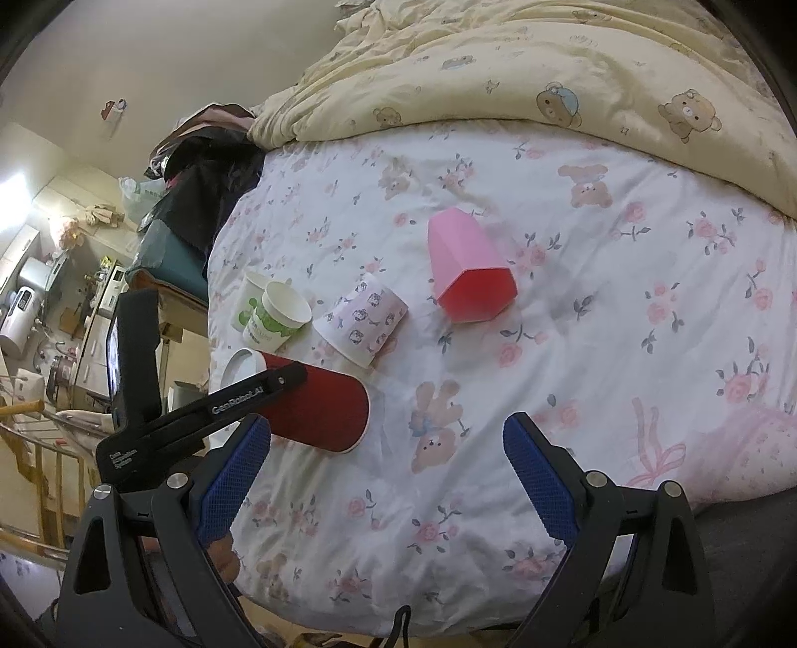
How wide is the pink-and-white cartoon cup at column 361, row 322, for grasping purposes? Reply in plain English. The pink-and-white cartoon cup at column 361, row 322 has a width of 0.070 metres.
